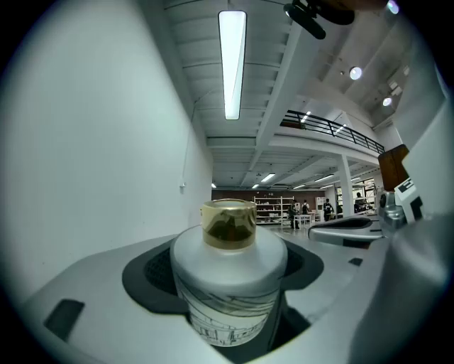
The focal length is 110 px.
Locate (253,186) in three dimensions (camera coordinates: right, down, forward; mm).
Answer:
(1356, 193, 5192)

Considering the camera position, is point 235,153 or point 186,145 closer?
point 186,145

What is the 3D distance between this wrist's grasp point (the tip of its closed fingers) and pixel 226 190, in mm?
5630

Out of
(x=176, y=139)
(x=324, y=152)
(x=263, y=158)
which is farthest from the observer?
(x=263, y=158)

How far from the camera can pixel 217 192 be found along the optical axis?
574.6 cm

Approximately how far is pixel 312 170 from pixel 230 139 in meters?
4.190

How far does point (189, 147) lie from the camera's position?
52.51 inches

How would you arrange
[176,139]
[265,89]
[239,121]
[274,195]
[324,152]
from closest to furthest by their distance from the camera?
1. [176,139]
2. [265,89]
3. [239,121]
4. [324,152]
5. [274,195]

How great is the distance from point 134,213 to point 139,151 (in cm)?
36.8

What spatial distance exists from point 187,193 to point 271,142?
6.386ft

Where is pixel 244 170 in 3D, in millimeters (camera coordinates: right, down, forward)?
(706, -430, 4102)

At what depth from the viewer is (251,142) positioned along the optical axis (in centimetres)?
229.1

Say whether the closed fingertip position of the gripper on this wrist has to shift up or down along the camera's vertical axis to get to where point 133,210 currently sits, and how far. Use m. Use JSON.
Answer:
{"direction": "down", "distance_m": 0.113}

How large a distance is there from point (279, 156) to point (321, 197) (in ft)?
16.625

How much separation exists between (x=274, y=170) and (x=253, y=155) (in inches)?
62.20

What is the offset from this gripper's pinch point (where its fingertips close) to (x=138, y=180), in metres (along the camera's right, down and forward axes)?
(-0.538, -0.064, 0.426)

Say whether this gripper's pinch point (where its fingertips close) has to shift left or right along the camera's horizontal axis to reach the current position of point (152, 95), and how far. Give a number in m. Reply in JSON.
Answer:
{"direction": "left", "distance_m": 0.526}

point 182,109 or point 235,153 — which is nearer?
point 182,109

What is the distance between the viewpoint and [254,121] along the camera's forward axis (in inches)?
69.96

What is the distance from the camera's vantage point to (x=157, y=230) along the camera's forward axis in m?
0.709

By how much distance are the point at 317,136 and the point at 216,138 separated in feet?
8.102

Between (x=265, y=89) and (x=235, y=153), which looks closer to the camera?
(x=265, y=89)

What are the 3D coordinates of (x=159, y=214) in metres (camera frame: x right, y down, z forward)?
(-0.528, 0.264, 0.755)

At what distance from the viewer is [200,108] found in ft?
4.939

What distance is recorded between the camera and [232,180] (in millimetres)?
5196

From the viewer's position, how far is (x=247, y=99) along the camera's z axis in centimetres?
133.4

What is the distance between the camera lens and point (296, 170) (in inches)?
156.89
